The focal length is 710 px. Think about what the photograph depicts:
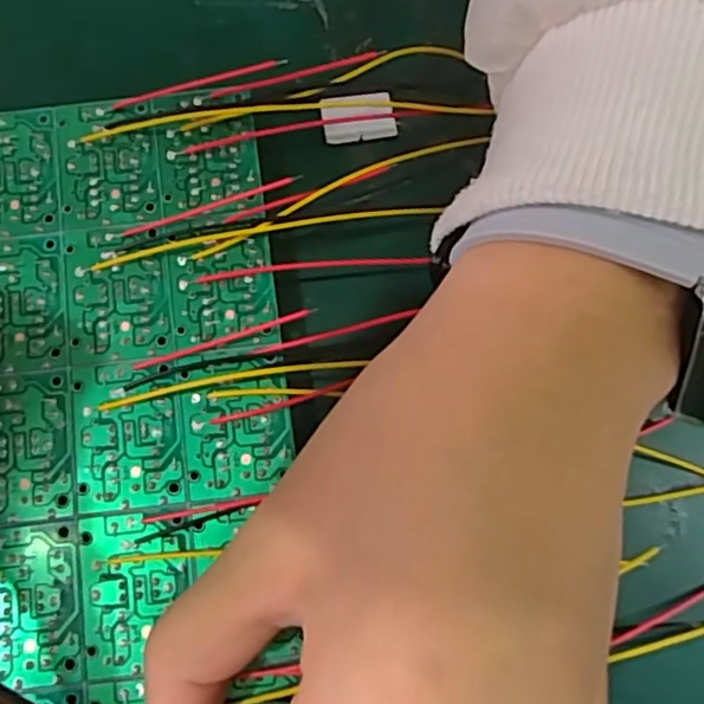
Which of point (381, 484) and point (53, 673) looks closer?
point (381, 484)

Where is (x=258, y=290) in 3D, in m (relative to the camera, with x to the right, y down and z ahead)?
(-0.024, -0.015, 0.173)

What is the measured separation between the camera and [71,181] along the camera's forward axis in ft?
0.569

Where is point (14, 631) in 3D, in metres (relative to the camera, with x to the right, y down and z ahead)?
(-0.074, 0.062, 0.149)

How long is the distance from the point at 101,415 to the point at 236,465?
0.034 meters

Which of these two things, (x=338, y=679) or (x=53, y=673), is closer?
(x=338, y=679)

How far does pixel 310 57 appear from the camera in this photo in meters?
0.205

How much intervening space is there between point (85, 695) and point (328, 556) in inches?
2.94

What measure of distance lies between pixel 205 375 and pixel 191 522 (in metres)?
0.034

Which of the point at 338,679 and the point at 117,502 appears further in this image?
the point at 117,502

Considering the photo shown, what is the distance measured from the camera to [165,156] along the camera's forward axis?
0.178 metres

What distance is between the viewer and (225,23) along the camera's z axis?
0.203 m

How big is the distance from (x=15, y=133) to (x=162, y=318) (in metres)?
0.064

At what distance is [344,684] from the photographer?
101 mm

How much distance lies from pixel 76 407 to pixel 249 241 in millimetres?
58

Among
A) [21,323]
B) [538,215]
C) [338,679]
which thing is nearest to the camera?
[338,679]

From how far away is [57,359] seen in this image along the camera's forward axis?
16.4cm

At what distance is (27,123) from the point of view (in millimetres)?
175

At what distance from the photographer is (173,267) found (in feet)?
0.563

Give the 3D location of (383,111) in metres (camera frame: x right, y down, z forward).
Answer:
(0.008, -0.067, 0.202)

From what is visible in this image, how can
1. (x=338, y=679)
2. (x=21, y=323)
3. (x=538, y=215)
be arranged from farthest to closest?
(x=21, y=323) > (x=538, y=215) > (x=338, y=679)

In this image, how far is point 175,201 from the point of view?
0.176 metres

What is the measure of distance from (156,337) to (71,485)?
40mm
